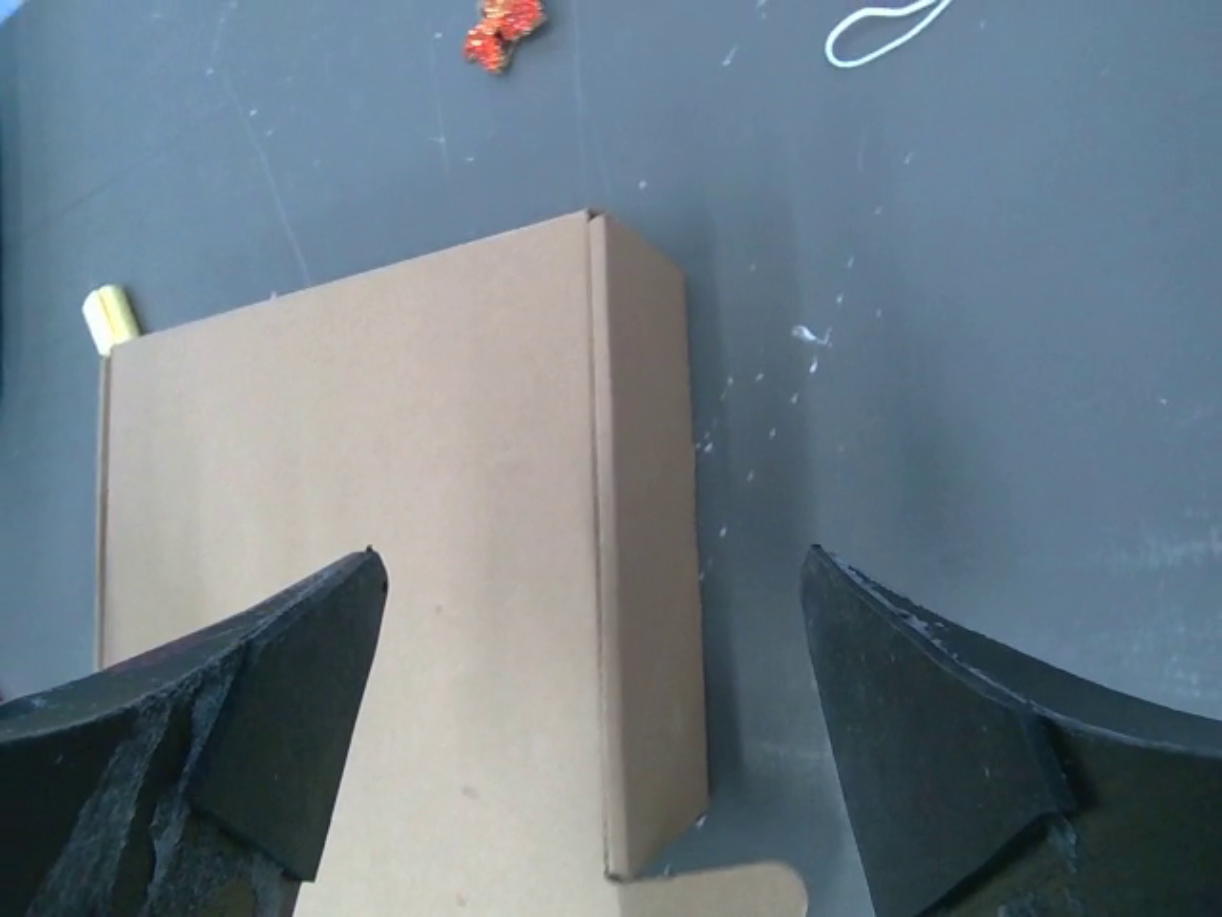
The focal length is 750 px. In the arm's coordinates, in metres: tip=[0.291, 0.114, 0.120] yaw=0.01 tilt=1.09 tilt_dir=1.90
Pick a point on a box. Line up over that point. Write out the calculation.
Box: at (472, 409)
Where the gripper would land: (768, 564)
Offset right in the picture ≈ -0.070 m
Offset up in the picture ≈ 0.047 m
Picture right, in the arm's axes = (cos(yaw), sin(yaw)) = (cos(0.01), sin(0.01)) = (1.000, 0.010)
Picture up, in the arm's axes = (-sin(yaw), cos(yaw)) = (-0.010, 1.000)
Move = offset right · picture right + offset up · picture up = -0.070 · (1.000, 0.010) + 0.047 · (-0.010, 1.000) = (-0.070, 0.046) m
Goal = tip + move = (0.291, 0.114) + (-0.070, 0.046) = (0.221, 0.160) m
Length of the move = √((-0.070)² + 0.046²) = 0.084 m
Already lined up (within 0.02 m)? 0.084 ≥ 0.02, so no
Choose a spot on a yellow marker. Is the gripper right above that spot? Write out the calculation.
Yellow marker: at (107, 310)
Where the gripper would land: (768, 564)
Offset right in the picture ≈ -0.379 m
Offset up in the picture ≈ 0.142 m
Picture right, in the arm's axes = (cos(yaw), sin(yaw)) = (cos(0.01), sin(0.01)) = (1.000, 0.010)
Picture up, in the arm's axes = (-sin(yaw), cos(yaw)) = (-0.010, 1.000)
Move = offset right · picture right + offset up · picture up = -0.379 · (1.000, 0.010) + 0.142 · (-0.010, 1.000) = (-0.380, 0.138) m
Goal = tip + move = (0.291, 0.114) + (-0.380, 0.138) = (-0.089, 0.252) m
Length of the move = √((-0.380)² + 0.138²) = 0.404 m
Lined up (within 0.02 m)? 0.404 ≥ 0.02, so no
